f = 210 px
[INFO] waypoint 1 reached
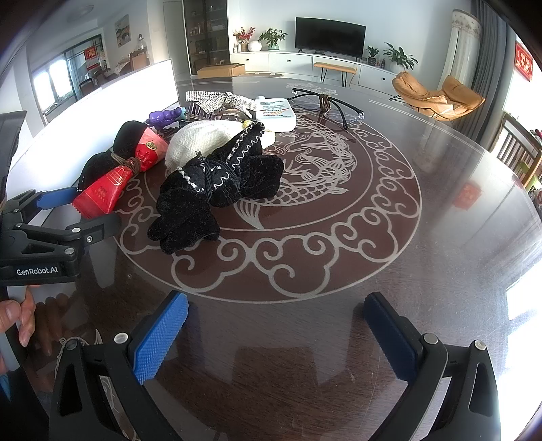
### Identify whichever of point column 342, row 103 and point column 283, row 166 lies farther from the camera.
Point column 342, row 103 is the farther one.

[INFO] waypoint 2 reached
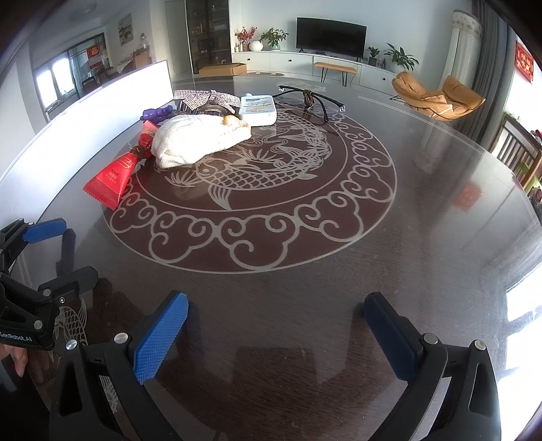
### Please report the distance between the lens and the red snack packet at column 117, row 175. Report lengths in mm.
Roughly 155 millimetres from the viewpoint.

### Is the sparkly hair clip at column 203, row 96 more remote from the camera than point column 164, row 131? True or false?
true

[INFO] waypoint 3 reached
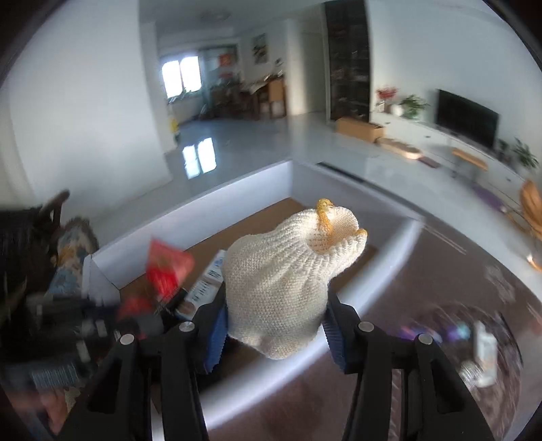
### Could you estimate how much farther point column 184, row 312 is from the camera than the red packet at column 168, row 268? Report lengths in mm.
Around 121 millimetres, I think.

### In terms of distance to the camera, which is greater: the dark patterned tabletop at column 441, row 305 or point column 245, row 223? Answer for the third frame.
Point column 245, row 223 sits farther back.

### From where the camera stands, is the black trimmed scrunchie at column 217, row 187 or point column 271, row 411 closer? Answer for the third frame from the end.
Point column 271, row 411, I think.

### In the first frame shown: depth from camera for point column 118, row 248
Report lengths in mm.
131 millimetres.

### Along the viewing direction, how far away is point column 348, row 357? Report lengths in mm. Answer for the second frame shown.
Roughly 93 millimetres.

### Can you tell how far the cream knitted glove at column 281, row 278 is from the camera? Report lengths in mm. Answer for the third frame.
About 93 millimetres.

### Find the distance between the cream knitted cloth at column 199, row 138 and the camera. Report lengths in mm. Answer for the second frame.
That's 164 millimetres.

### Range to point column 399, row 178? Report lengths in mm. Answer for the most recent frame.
Looks like 1681 millimetres.

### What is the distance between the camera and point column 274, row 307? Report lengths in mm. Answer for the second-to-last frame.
I'd say 110 millimetres.

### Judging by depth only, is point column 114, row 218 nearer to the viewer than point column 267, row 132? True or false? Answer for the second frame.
true

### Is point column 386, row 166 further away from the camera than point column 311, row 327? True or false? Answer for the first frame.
true

